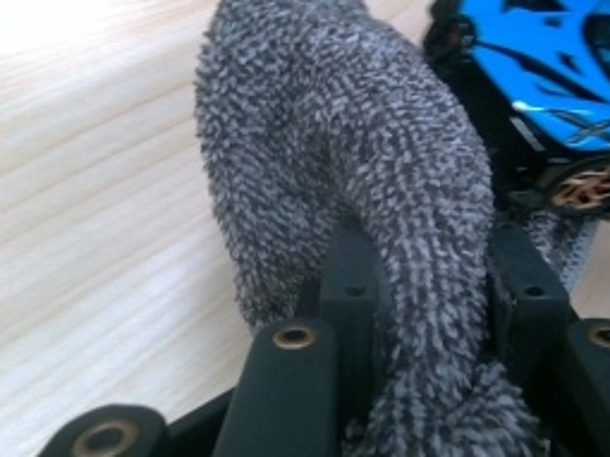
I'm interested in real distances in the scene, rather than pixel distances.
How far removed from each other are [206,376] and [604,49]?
144mm

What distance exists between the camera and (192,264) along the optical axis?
182 mm

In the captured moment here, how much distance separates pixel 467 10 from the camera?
0.112m

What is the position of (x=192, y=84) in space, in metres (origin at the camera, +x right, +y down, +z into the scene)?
(-0.044, -0.058, 0.215)

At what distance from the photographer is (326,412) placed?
5.6 centimetres

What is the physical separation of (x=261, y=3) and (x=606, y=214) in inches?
3.55

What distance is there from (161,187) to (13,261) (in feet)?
0.164

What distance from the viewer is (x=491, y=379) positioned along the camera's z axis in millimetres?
71

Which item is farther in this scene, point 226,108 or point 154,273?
point 154,273

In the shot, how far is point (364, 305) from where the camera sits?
0.236 ft

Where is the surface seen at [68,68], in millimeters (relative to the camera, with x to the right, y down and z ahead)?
(-88, -60, 206)

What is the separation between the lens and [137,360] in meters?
0.165

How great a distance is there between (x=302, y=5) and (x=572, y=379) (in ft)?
0.270

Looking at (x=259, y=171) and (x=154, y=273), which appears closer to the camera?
(x=259, y=171)

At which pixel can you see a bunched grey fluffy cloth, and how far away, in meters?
(345, 151), 0.090 meters

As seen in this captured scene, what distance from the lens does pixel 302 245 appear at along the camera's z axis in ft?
0.346

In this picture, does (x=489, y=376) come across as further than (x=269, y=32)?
No

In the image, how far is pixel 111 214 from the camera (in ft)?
0.604
